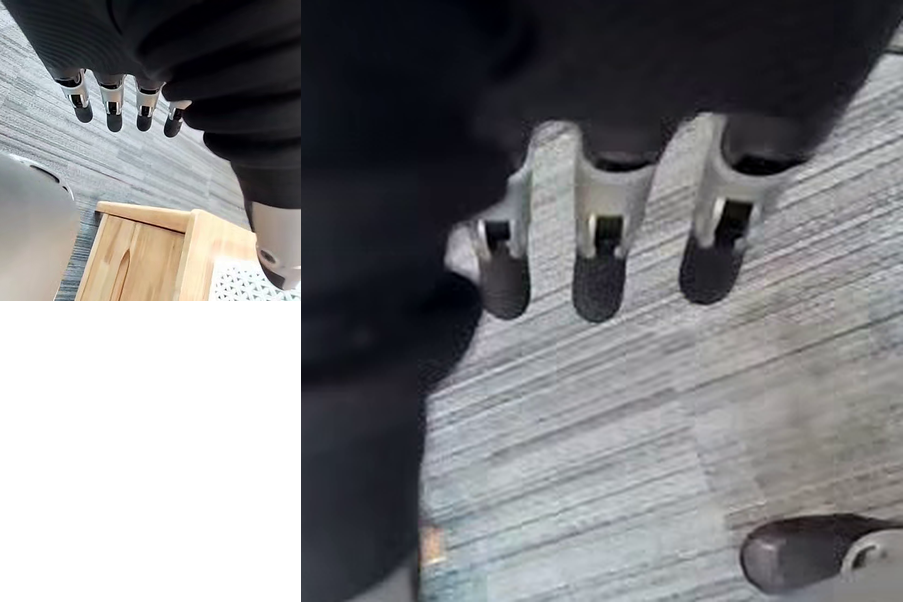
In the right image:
At what distance from the camera does the spot at x=362, y=224 appear?
(A) 18.8 cm (B) 4.8 cm (C) 12.0 cm (D) 7.6 cm
Answer: (B) 4.8 cm
Say how far the spot at x=644, y=83 is from the spot at x=797, y=256.
(A) 481.7 cm (B) 115.5 cm (C) 235.8 cm (D) 56.5 cm
Answer: (D) 56.5 cm
Is the spot at x=797, y=256 nearer the camera than the spot at x=644, y=83 is?
(A) Yes (B) No
Answer: (B) No
